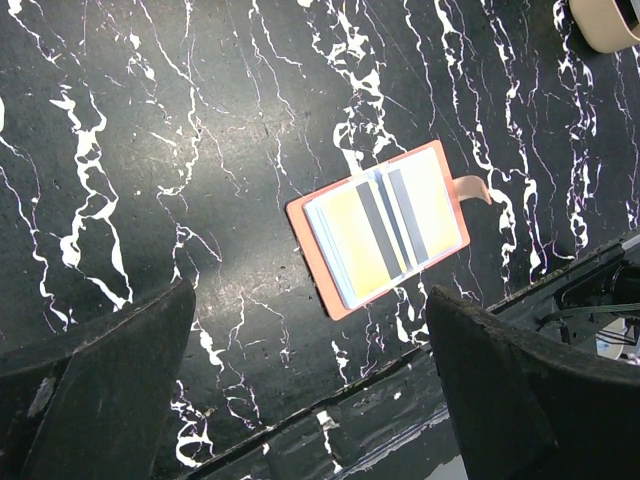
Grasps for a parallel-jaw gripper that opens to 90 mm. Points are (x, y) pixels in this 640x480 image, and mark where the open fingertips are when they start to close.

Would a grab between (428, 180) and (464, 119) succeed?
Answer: No

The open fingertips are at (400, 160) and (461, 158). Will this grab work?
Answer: No

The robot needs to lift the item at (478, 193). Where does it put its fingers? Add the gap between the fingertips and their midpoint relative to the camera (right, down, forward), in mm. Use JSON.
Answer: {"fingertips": [[448, 220], [484, 162]], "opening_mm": 67, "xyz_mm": [141, -48, 358]}

